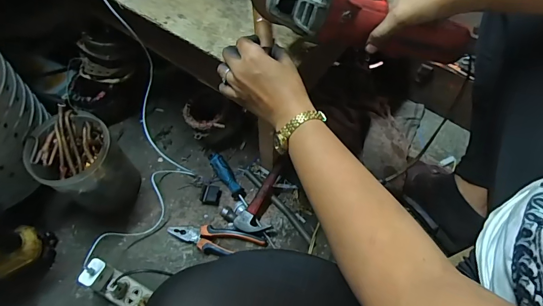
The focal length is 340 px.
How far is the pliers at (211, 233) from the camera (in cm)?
66.1
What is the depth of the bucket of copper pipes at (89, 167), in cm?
63.9
